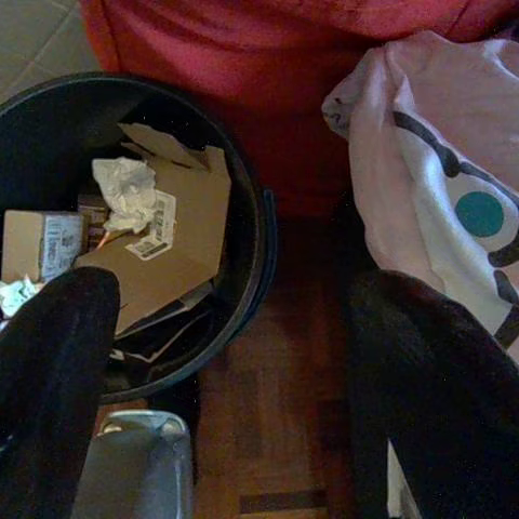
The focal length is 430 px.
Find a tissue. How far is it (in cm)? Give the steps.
Pixel: (124, 178)
Edge pixels: (122, 158), (128, 228)
Span in pixels = sqrt((128 - 122)**2 + (228 - 158)**2) = 70 px
Physical span ~ 8.3 cm
Distance from the camera = focal length * physical span / span in pixels = 430 * 8.3 / 70 = 51.0 cm
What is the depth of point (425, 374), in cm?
7.2
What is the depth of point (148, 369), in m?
0.387
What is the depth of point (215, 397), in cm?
64.7
